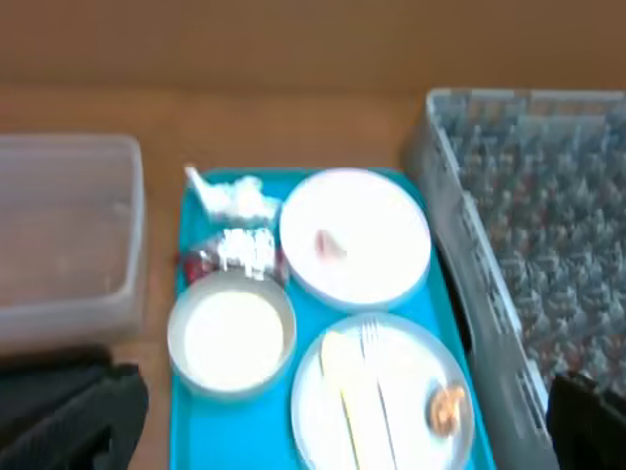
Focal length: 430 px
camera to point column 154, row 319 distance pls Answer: The depth is 45.9 cm.
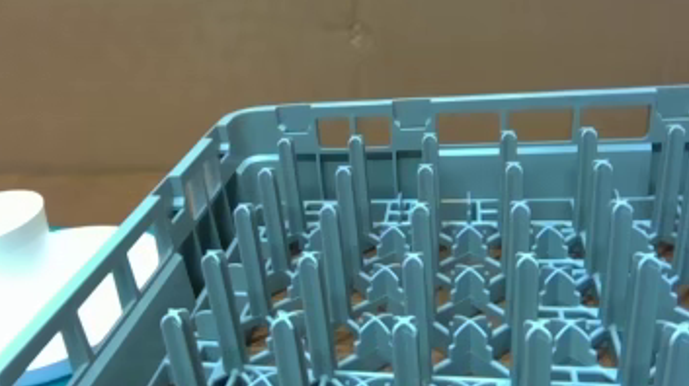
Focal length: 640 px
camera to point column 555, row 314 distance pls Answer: The depth is 38.3 cm.
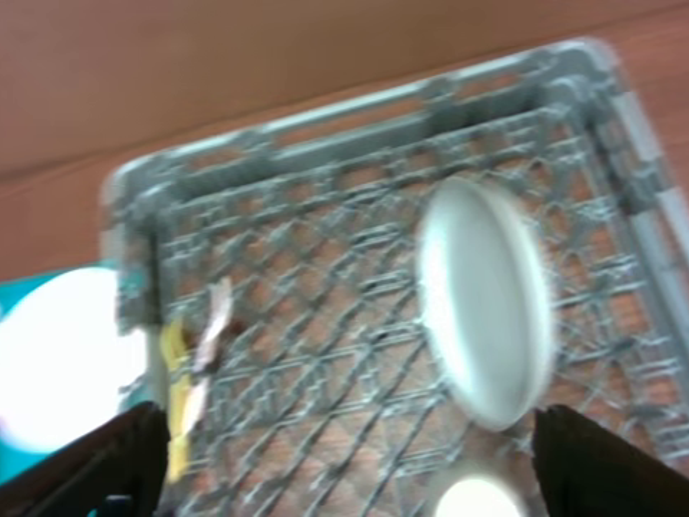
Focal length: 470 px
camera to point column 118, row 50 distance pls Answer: The depth is 47.0 cm.
